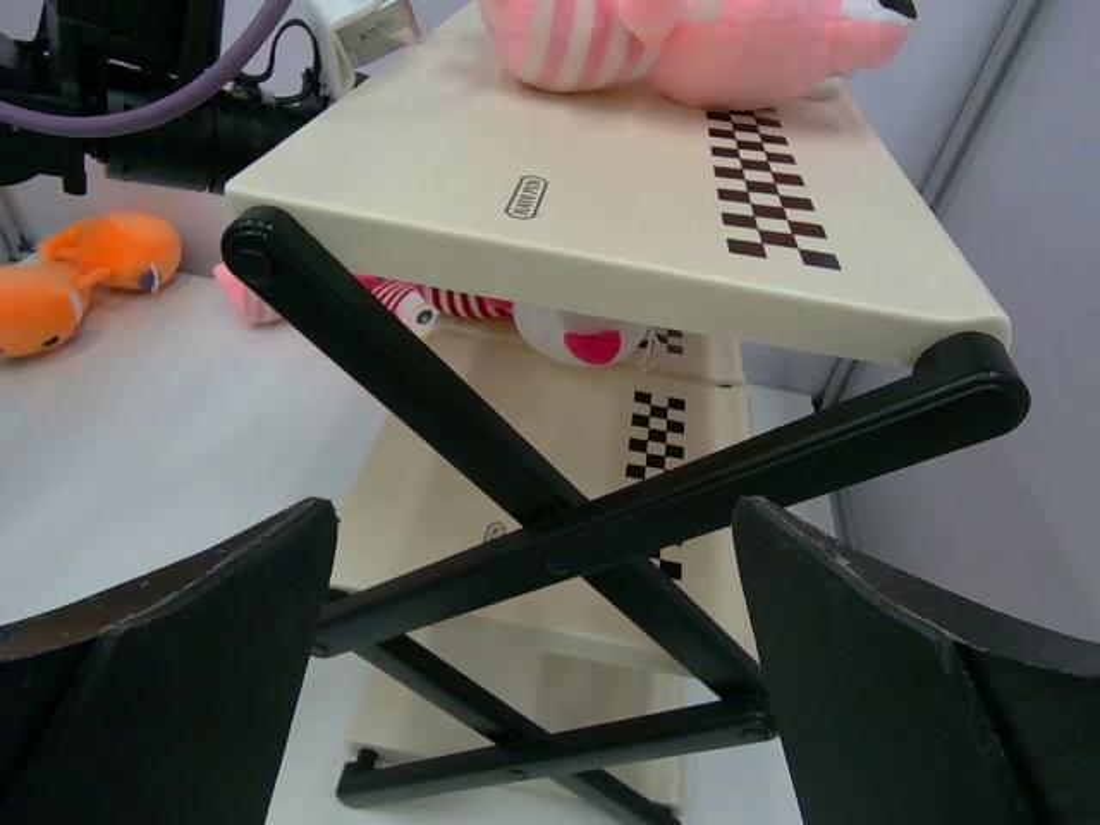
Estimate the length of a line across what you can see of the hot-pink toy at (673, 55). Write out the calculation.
Actual size: about 17.0 cm
Opposite edges: (501, 55), (892, 55)
Size in pixels = 892 - 501 = 391 px
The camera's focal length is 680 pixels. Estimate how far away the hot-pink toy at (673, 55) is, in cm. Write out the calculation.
Depth = focal length * actual size / size in pixels = 680 * 17.0 / 391 = 29.6 cm
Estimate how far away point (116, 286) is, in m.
0.858
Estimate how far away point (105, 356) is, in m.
0.795
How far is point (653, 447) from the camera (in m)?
0.444
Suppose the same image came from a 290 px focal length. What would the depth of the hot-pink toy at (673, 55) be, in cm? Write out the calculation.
Depth = focal length * actual size / size in pixels = 290 * 17.0 / 391 = 12.6 cm
